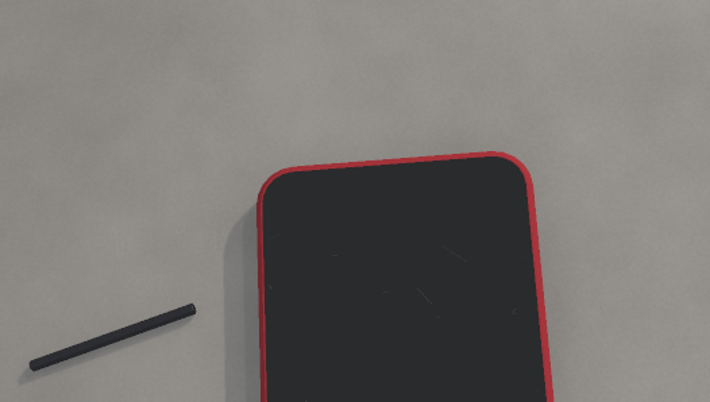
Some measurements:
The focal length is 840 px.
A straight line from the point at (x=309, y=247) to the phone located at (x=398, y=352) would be 4 cm long.
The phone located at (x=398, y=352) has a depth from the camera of 21 cm.
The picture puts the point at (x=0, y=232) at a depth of 24 cm.
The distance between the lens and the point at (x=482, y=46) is 24 cm.
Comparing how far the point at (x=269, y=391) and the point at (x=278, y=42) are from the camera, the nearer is the point at (x=269, y=391).
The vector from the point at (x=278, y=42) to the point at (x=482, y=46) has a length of 6 cm.
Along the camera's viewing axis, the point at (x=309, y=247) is 22 cm out.
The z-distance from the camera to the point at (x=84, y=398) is 22 cm.
